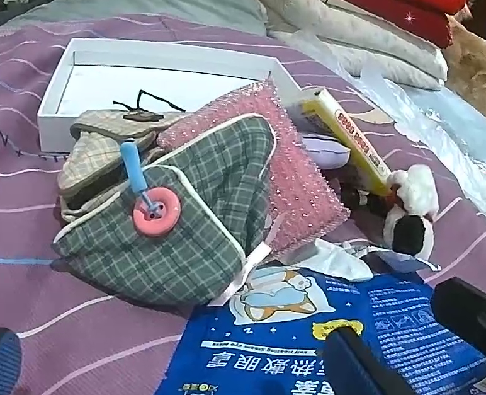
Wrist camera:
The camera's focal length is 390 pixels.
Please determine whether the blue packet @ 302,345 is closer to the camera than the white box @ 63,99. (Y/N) Y
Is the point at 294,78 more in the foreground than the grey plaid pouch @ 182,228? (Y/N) N
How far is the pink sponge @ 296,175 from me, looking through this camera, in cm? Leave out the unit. 22.5
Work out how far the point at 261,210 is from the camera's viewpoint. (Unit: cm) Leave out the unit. 20.1
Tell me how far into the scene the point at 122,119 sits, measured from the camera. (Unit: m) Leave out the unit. 0.266
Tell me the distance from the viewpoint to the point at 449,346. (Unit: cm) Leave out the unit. 17.3
